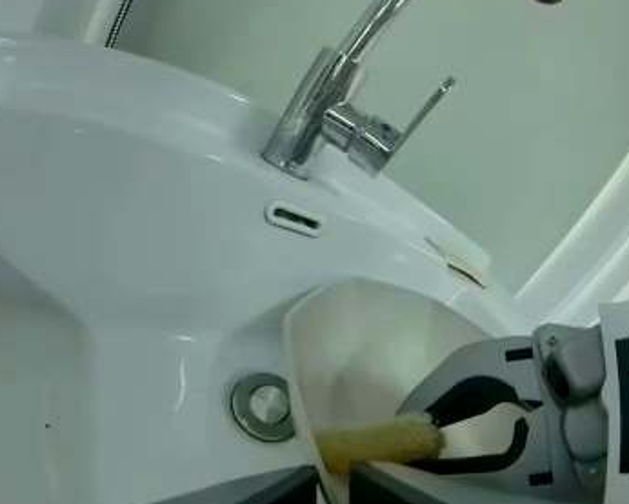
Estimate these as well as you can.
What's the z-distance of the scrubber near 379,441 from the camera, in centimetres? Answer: 13.5
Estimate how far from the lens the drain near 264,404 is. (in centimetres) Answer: 19.9
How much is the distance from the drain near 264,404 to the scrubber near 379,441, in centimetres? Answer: 10.4
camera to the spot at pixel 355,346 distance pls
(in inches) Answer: 10.9
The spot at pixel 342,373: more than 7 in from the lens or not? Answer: Yes
